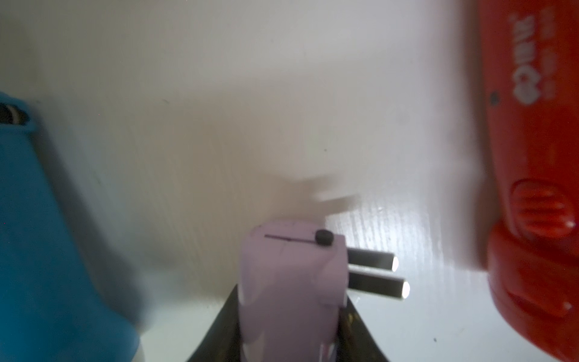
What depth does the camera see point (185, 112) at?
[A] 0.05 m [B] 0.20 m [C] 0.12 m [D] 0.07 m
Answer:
D
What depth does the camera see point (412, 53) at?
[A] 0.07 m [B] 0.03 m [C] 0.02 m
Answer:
A
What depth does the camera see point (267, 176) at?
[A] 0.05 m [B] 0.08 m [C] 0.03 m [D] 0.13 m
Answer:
B
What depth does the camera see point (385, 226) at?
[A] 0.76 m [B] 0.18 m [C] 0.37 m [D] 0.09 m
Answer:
D
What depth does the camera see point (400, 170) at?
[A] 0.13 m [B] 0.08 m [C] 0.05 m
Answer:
B
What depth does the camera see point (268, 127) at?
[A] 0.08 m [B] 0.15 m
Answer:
A
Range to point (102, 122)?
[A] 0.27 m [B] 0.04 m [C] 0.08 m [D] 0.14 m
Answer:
C
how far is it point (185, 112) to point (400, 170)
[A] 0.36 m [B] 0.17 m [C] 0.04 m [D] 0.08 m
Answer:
D
